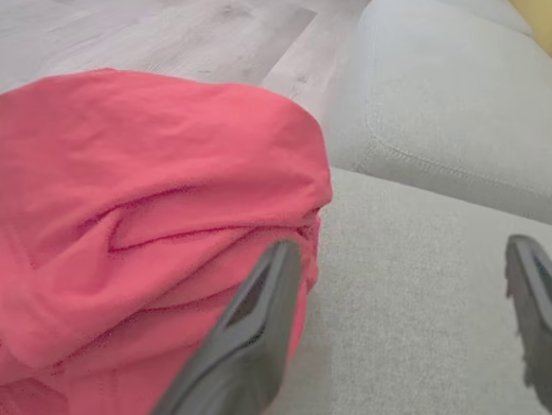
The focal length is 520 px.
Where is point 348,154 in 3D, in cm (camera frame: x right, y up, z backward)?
(9.6, 7.1, -69.2)

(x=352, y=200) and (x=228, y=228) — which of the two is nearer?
(x=228, y=228)

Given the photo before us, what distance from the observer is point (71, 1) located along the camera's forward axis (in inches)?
69.84

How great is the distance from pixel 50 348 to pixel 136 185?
0.064 meters

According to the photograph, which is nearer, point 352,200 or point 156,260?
point 156,260

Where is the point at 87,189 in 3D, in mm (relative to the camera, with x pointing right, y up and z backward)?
(-71, 7, -223)

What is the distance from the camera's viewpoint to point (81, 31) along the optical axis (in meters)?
1.599

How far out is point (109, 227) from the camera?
0.700ft

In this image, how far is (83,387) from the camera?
21.9cm

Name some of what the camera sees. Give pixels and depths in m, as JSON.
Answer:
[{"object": "garment", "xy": [136, 187], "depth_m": 0.215}]

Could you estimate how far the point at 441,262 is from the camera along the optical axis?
383 mm

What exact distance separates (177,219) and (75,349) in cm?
5.7

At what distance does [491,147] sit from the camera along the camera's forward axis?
0.669 metres

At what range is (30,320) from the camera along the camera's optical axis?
194 mm

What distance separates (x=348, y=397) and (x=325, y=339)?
0.039m

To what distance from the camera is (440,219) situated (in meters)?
0.447

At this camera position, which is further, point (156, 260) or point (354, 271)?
point (354, 271)

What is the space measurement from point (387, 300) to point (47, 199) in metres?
0.206
